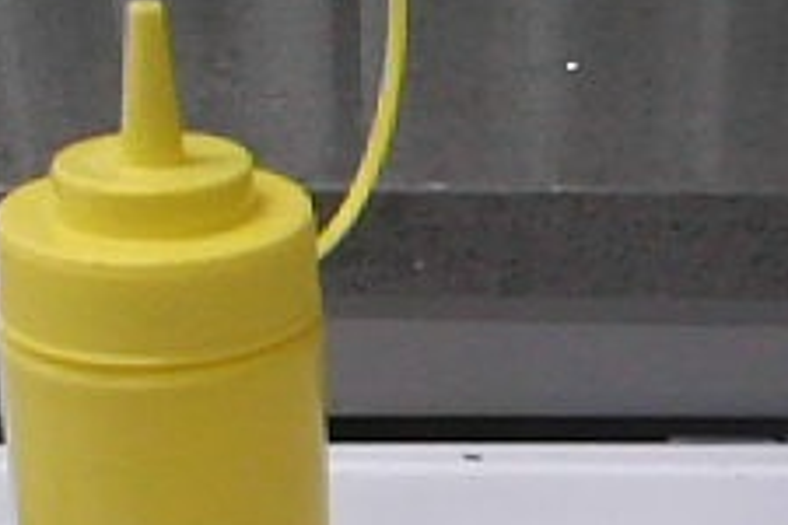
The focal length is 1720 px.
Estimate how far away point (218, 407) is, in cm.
31.9
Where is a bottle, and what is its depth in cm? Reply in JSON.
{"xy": [155, 260], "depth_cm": 30.9}
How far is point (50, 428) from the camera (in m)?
0.32
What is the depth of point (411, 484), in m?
0.58
